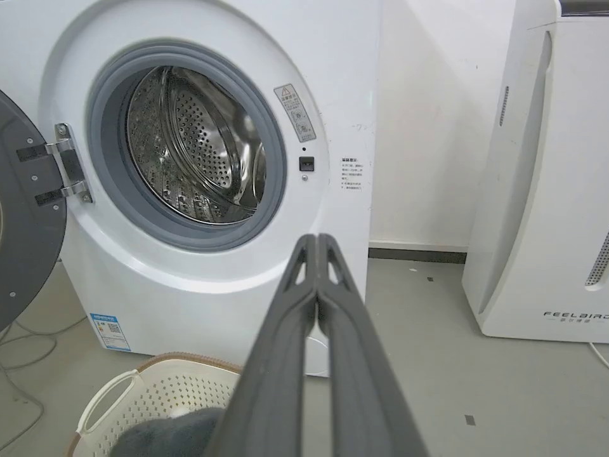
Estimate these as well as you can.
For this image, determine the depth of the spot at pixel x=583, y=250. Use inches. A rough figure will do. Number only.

23

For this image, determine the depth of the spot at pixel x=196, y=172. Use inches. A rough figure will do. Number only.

36

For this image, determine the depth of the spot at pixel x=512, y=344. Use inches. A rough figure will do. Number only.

29

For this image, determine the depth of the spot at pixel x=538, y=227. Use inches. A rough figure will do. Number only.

23

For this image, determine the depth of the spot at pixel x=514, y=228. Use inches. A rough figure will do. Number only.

25

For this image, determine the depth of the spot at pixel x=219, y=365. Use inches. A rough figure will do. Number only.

22

